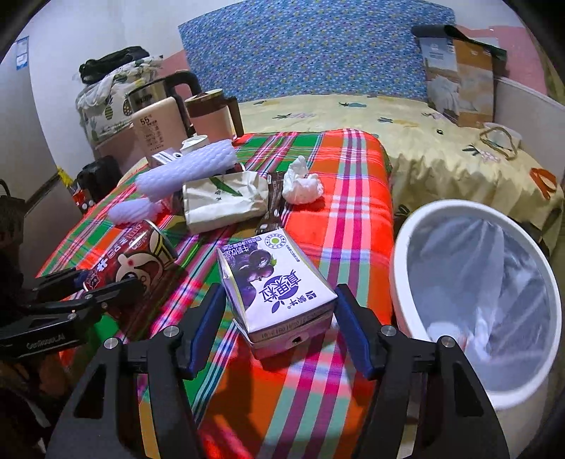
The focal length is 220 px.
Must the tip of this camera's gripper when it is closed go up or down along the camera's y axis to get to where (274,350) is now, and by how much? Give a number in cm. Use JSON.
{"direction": "down", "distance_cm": 2.9}

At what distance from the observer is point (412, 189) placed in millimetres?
492

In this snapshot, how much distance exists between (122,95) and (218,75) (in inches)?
28.27

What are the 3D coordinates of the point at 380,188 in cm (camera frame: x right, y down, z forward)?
(13.1, -5.8, 24.7)

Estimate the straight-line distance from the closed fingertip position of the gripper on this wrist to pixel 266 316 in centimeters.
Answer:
3.0

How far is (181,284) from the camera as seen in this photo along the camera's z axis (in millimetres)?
184

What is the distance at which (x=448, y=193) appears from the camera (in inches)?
17.76

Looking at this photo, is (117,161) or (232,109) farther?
(117,161)

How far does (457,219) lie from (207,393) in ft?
1.02

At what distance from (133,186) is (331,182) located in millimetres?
407

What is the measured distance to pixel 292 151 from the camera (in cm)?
36.0

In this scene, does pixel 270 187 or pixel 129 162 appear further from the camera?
pixel 129 162

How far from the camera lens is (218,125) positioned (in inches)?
15.92

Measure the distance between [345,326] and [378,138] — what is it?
2.104 ft

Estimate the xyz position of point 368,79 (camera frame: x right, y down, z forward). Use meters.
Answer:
(0.582, -0.975, 1.025)

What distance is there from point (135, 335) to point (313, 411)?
15.5 centimetres

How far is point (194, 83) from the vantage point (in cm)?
39.7

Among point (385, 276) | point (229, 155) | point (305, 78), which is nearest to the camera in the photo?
point (385, 276)

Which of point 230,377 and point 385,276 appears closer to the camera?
point 230,377

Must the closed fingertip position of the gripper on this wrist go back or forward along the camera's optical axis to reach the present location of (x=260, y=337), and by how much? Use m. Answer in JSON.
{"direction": "back", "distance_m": 0.031}

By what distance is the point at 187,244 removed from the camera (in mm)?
223

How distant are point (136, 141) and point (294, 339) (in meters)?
1.29

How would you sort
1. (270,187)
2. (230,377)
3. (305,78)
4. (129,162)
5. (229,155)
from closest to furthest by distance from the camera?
(230,377) → (229,155) → (270,187) → (129,162) → (305,78)

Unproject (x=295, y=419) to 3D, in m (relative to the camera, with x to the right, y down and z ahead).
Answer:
(0.012, 0.109, 0.093)

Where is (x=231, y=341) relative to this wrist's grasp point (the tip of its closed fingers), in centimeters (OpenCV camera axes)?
(-3.2, 3.9, 0.9)

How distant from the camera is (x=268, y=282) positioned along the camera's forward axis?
0.381 feet

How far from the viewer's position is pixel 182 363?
0.204ft
